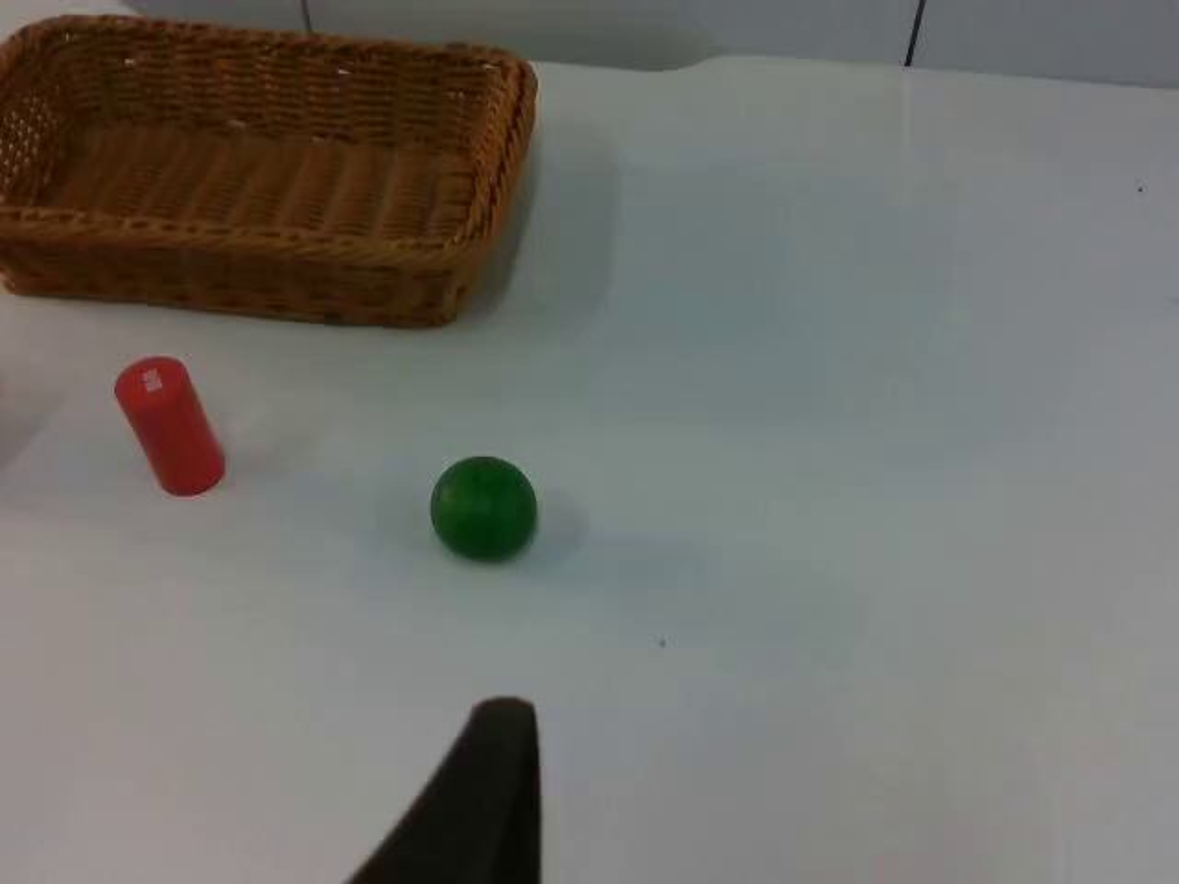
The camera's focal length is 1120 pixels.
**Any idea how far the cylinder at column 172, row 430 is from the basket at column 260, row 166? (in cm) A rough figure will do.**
25 cm

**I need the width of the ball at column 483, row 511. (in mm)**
42 mm

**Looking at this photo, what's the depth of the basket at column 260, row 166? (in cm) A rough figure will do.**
65 cm

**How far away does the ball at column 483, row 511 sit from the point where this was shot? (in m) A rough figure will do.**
0.45 m

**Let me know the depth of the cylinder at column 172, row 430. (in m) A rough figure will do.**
0.46 m

